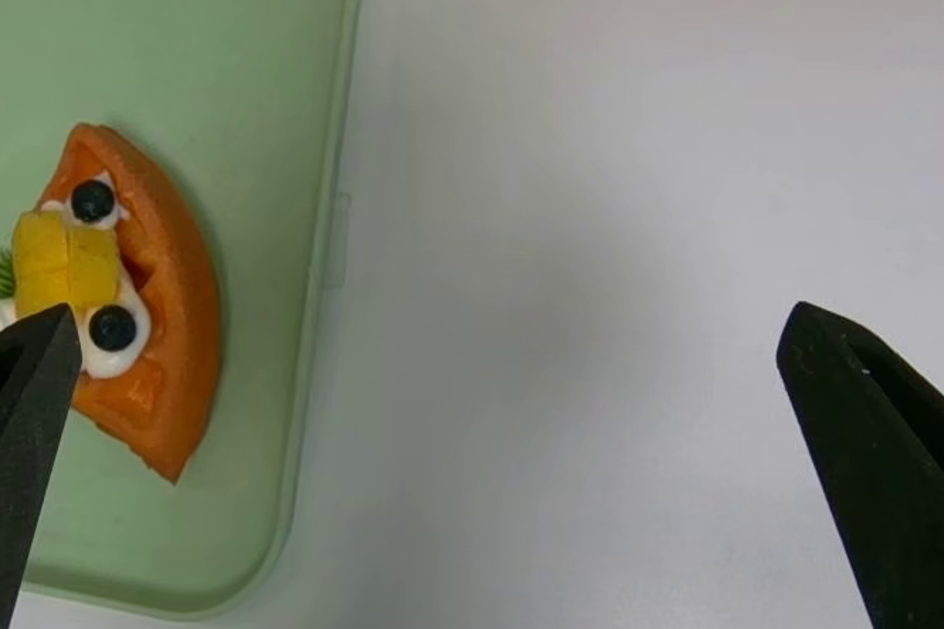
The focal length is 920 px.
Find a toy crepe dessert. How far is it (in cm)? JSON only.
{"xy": [102, 256], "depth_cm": 25.8}
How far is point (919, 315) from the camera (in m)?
0.253
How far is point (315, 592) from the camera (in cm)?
28.8
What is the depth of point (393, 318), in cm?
29.1
